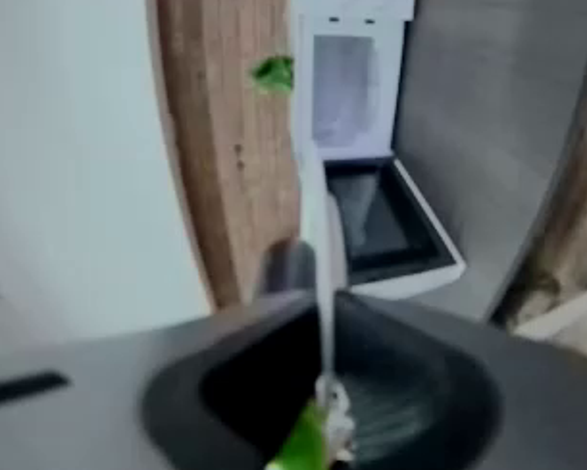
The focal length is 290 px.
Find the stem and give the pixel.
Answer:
[305,469]

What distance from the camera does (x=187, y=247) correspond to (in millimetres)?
1170

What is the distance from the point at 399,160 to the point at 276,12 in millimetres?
608

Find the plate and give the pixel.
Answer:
[322, 245]

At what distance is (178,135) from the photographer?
99.0 centimetres

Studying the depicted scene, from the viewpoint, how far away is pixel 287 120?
3.212 ft

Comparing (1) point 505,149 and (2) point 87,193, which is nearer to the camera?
(1) point 505,149

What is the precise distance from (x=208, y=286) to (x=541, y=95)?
1.45 m

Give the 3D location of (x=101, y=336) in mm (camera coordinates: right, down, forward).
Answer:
(-1110, 633, 1599)

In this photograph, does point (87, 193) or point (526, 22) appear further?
point (87, 193)

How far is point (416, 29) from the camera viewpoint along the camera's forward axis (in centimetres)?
45.6

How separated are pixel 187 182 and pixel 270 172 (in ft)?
1.09

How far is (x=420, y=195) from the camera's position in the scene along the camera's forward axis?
57.8 cm

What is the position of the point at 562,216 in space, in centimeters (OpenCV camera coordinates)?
(102.7, -0.6, 86.2)

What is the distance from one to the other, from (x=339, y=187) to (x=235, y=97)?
546 mm

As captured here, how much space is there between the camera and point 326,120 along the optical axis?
2.827 ft

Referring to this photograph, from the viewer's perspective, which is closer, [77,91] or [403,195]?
[403,195]

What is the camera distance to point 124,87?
73.9 centimetres

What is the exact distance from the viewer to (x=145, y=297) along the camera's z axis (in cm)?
136.9
